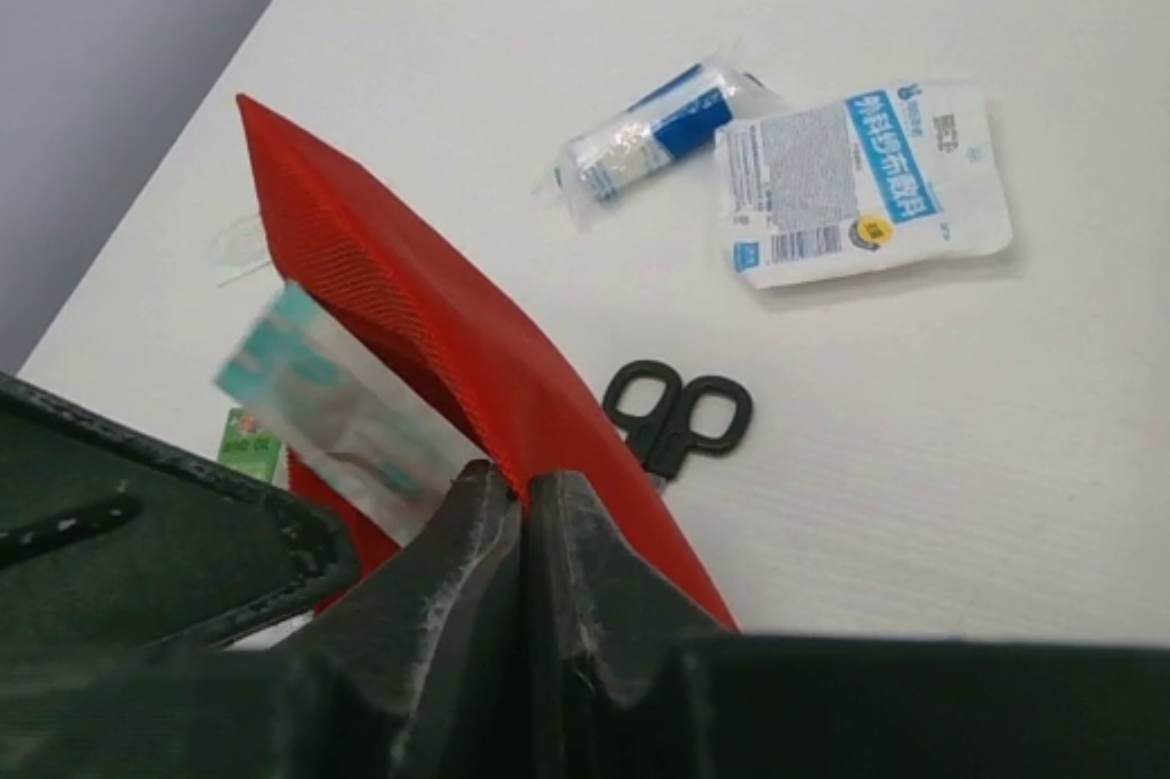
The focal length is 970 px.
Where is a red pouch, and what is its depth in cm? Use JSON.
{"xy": [379, 269], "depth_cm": 17.0}
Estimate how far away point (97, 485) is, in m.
0.143
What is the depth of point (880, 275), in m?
0.394
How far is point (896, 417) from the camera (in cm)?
36.1
